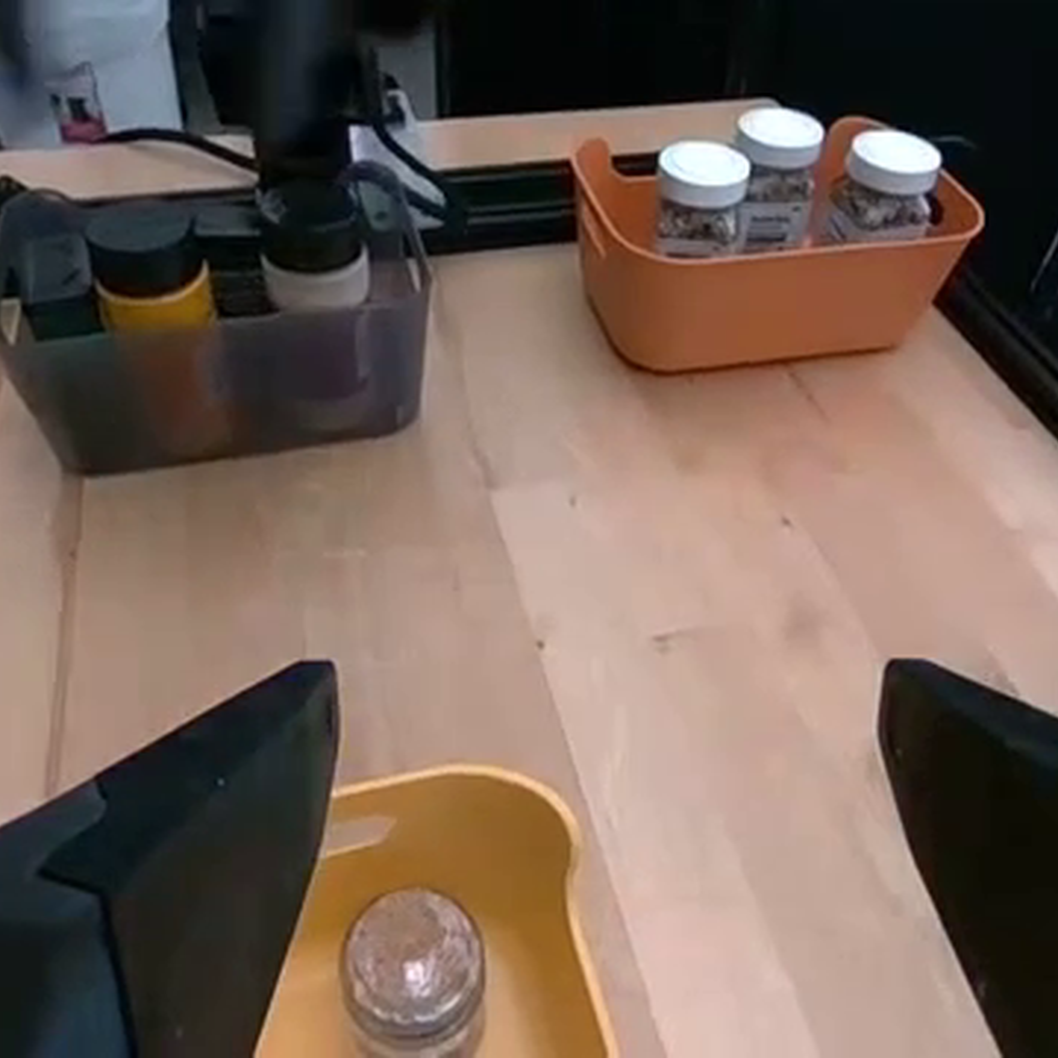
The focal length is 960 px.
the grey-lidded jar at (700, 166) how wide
It measures about 0.040 meters.
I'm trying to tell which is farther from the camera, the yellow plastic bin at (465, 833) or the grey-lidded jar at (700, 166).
the grey-lidded jar
